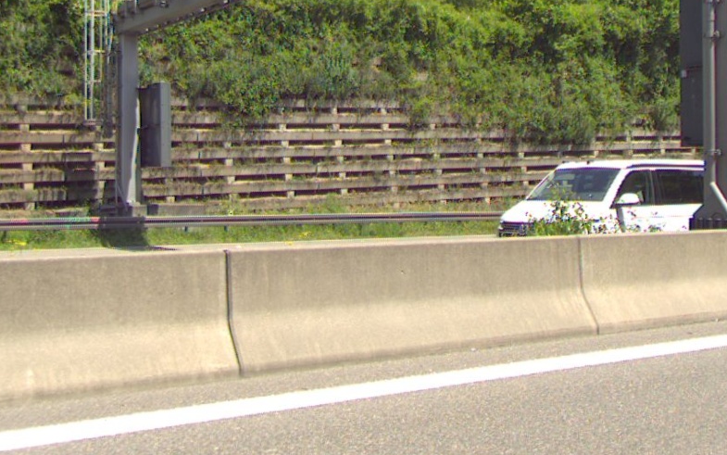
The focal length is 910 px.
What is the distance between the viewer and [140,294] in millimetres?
5906

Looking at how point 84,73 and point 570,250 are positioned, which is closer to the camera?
point 570,250

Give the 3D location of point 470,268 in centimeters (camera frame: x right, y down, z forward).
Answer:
(86, 31, 759)

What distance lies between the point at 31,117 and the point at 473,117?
18.8 meters

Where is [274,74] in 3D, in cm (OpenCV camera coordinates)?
(-329, -539, 3300)

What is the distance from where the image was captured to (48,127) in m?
28.2

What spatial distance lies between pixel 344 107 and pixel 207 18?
6.35m

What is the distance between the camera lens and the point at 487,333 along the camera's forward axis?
7451 millimetres

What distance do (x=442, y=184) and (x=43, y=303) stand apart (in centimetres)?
3253

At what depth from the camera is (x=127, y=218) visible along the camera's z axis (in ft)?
83.5

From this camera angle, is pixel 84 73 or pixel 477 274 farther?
pixel 84 73

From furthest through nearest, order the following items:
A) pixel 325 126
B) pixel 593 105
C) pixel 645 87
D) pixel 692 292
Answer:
1. pixel 645 87
2. pixel 593 105
3. pixel 325 126
4. pixel 692 292

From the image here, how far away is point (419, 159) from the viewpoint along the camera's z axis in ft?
122

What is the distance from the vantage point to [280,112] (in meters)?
33.4

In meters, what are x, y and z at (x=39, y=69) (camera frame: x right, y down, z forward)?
(-10.46, -4.88, 28.27)

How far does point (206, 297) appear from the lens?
615cm

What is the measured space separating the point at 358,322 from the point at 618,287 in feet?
9.72

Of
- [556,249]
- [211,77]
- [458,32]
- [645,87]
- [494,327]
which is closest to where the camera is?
[494,327]

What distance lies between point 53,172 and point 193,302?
23.9 meters

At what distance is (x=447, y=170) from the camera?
37934 millimetres

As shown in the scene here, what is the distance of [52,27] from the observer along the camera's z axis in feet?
95.5

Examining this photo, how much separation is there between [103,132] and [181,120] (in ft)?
9.43

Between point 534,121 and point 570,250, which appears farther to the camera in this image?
point 534,121
